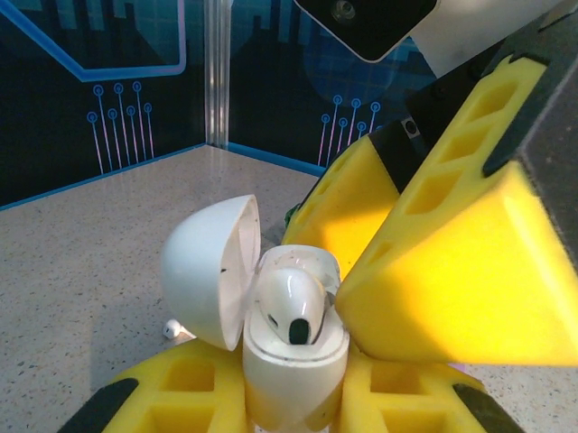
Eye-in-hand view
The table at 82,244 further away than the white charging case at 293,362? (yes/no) Yes.
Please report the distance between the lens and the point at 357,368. Approx. 2.6 in.
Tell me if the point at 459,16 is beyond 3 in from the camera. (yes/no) Yes.
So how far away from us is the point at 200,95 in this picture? Approx. 29.5 in.
